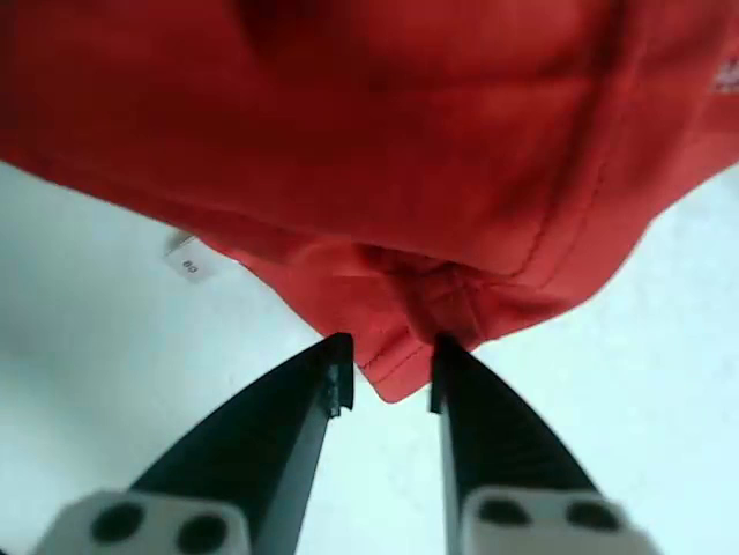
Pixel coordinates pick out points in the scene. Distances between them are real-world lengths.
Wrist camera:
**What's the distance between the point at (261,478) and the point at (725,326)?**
16.3 centimeters.

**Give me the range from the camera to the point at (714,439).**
18.9 centimeters.

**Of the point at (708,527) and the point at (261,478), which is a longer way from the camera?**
The point at (708,527).

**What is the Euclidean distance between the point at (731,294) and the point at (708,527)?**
9.9 centimeters.

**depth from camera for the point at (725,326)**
17.3 centimeters.

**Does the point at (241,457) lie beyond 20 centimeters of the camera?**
No.

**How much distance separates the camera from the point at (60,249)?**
16.4 centimeters.

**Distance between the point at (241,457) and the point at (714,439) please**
18.0 centimeters.

